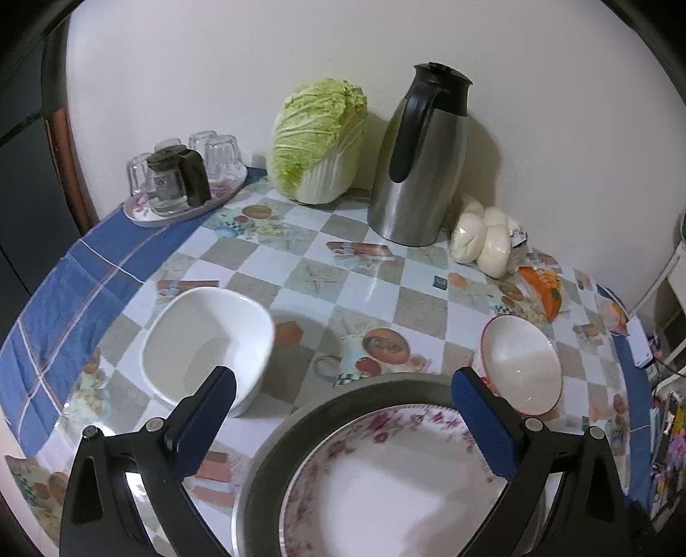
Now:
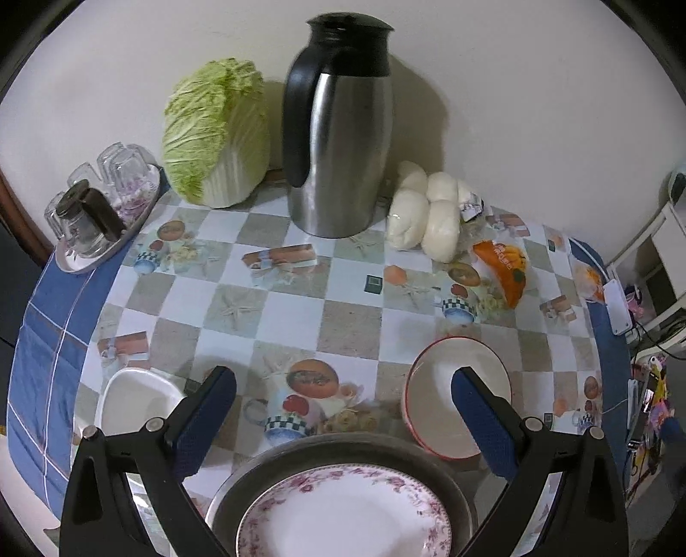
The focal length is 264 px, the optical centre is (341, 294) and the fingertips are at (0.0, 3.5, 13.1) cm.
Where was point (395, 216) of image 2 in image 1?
[460, 230]
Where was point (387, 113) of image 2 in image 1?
[463, 147]
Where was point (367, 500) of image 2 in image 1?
[440, 459]
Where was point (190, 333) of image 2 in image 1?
[268, 289]
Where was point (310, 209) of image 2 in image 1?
[390, 216]
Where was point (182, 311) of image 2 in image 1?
[262, 271]
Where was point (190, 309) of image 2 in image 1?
[272, 271]
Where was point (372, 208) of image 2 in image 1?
[438, 230]
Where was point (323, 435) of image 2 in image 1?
[402, 375]
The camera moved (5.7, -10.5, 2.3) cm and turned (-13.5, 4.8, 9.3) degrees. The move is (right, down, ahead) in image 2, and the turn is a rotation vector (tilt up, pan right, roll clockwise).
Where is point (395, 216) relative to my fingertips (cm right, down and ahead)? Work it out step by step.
In image 1: (460, 230)
Lens distortion: too large to triangulate
Estimated depth ≈ 30.1 cm
Right of the camera ≈ 6.4 cm
Down from the camera ≈ -9.4 cm
Offset = (right, down, depth) − fingertips = (6.4, -9.4, 30.1) − (0.0, 3.5, 13.1) = (6.4, -12.9, 17.0) cm
Is that point where the fingertips would close? no
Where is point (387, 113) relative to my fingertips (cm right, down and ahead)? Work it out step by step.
In image 1: (463, 147)
Lens distortion: too large to triangulate
Estimated depth ≈ 22.7 cm
Right of the camera ≈ 4.8 cm
Down from the camera ≈ -19.1 cm
Offset = (right, down, depth) − fingertips = (4.8, -19.1, 22.7) − (0.0, 3.5, 13.1) = (4.8, -22.6, 9.6) cm
Is that point where the fingertips would close? no
